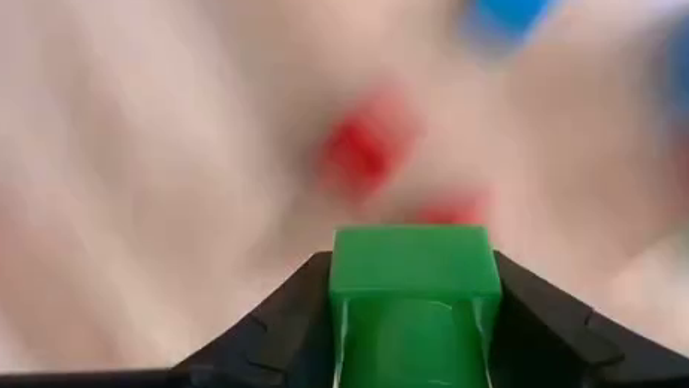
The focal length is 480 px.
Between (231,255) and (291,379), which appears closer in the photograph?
(291,379)

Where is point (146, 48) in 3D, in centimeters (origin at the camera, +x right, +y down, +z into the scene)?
(-8.6, -6.3, 21.3)

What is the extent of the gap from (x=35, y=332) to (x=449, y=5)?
0.239 m

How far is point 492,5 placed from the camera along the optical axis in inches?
8.03

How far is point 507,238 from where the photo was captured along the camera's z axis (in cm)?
24.4

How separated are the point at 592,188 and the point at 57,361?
0.884 ft

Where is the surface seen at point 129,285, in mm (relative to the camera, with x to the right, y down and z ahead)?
(-95, 40, 217)

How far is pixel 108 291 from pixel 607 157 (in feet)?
0.833

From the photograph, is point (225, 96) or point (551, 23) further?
point (551, 23)

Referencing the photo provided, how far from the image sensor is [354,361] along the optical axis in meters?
0.083

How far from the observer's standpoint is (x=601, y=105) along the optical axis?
0.249m

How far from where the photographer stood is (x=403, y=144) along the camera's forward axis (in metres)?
0.234

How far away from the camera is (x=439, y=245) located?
0.093 m

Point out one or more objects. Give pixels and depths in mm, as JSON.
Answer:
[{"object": "green block", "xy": [413, 315], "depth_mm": 82}]

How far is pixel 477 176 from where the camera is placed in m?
0.240

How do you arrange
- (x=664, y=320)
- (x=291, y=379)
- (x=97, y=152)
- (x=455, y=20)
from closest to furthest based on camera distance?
(x=291, y=379)
(x=97, y=152)
(x=455, y=20)
(x=664, y=320)

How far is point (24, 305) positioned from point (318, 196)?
0.439ft

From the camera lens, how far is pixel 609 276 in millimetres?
255
